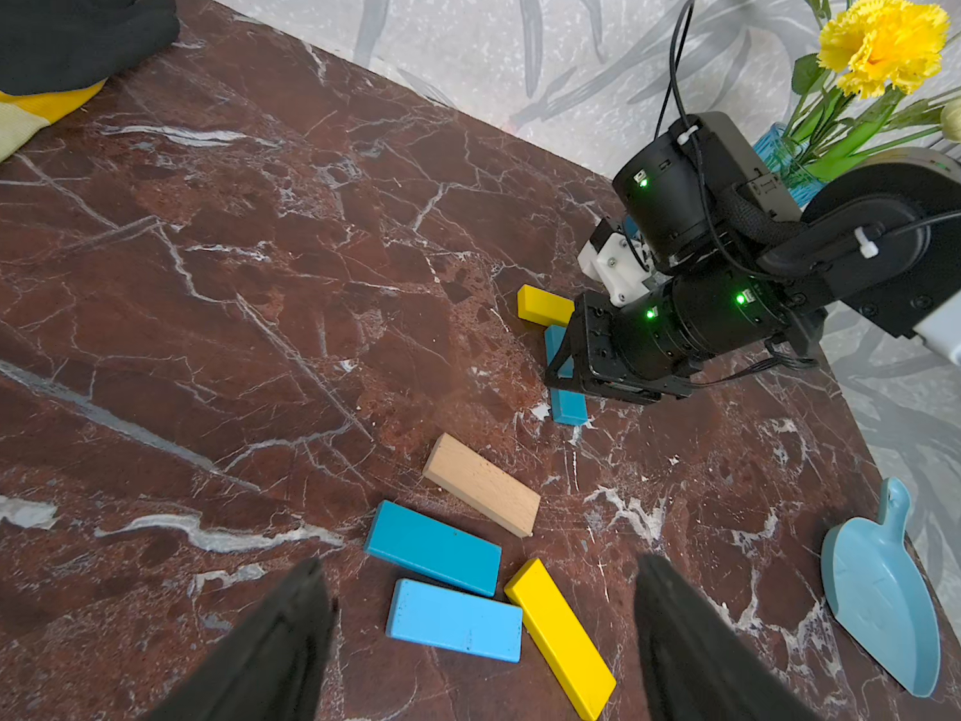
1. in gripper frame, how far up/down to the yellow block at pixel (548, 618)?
down 20.8 centimetres
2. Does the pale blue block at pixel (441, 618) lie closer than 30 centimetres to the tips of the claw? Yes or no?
yes
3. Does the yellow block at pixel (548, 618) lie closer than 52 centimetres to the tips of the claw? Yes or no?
yes
